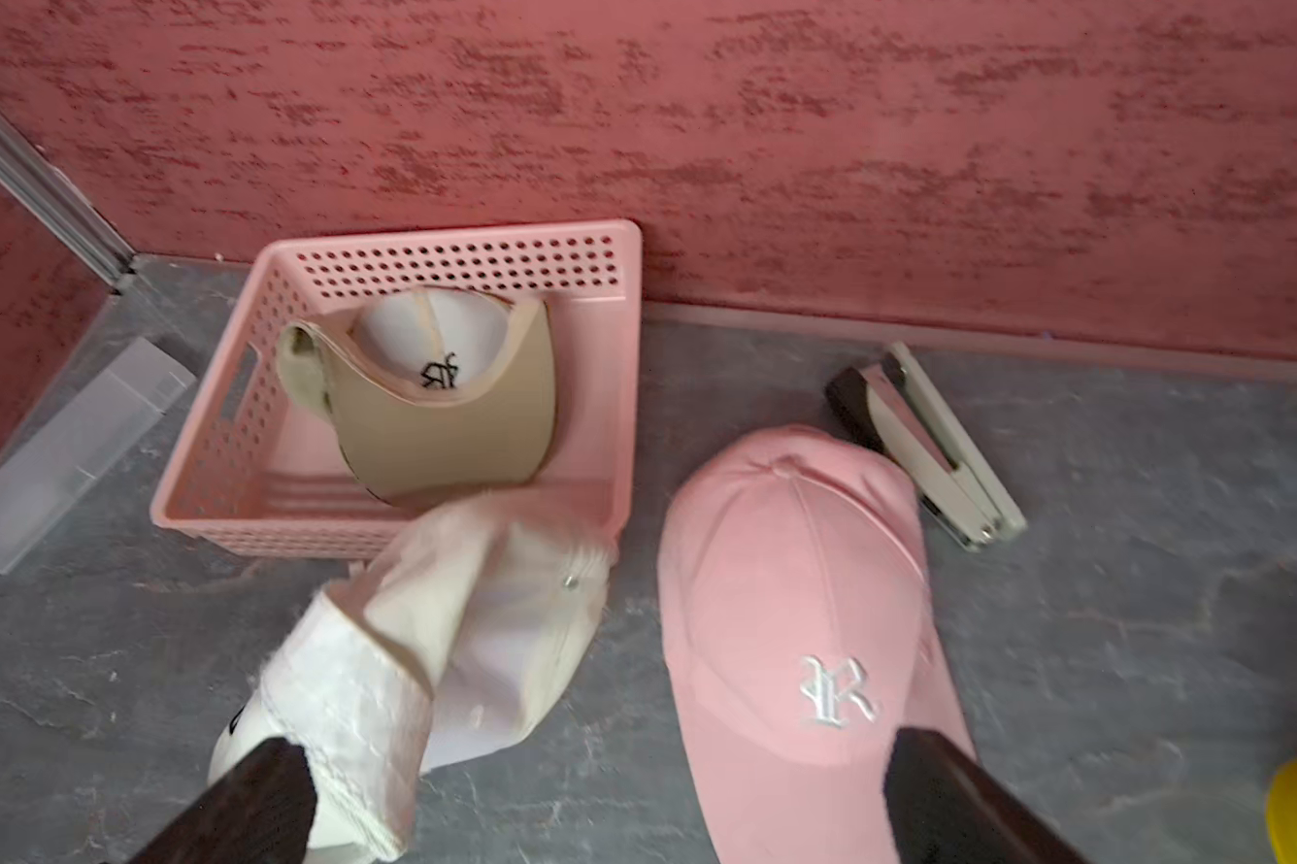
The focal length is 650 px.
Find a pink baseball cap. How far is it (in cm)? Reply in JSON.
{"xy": [806, 658], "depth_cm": 34.7}
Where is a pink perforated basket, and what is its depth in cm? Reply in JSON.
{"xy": [255, 488], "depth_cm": 54.6}
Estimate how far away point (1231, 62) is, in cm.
34.9
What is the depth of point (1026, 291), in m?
0.507
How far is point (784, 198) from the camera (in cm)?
48.9
